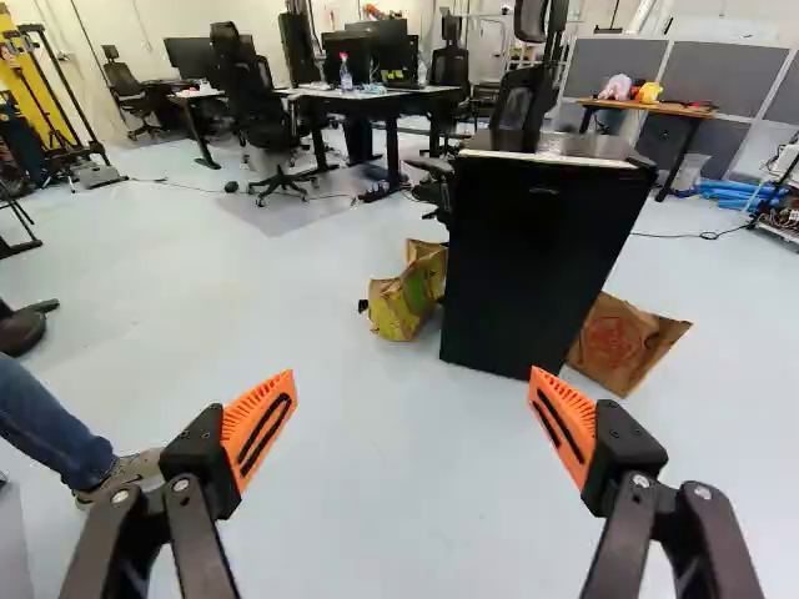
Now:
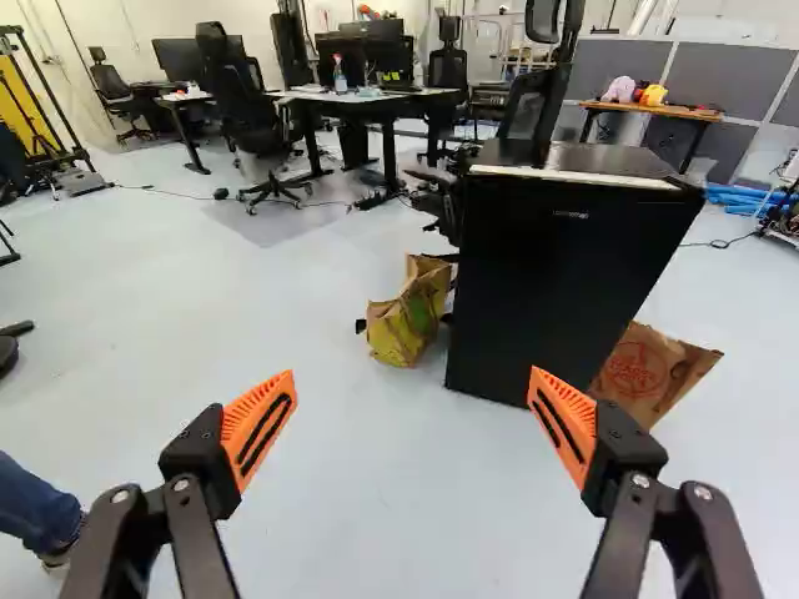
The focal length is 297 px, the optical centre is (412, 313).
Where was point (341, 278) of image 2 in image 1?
[345, 264]
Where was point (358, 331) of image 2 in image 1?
[361, 310]
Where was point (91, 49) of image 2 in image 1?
[105, 47]
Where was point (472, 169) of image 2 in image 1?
[461, 152]
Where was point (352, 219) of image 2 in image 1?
[356, 210]
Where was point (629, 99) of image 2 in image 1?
[625, 96]
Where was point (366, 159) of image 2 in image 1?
[370, 155]
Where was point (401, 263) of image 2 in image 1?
[401, 249]
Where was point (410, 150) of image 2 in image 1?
[413, 147]
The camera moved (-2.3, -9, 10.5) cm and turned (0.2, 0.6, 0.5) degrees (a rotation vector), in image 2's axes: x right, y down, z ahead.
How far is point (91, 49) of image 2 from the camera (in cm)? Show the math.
Same point in image 1: (105, 47)
Lens distortion: too large to triangulate
Depth by eye ≈ 348.7 cm
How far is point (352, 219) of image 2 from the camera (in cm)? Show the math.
Same point in image 1: (356, 210)
Lens distortion: small
Without the rotation = (356, 210) rotated by (-0.2, -0.6, -0.5) degrees = (352, 211)
Disparity in y = 211 − 219 = -8 px, too small to triangulate
Depth by eye ≈ 236.1 cm
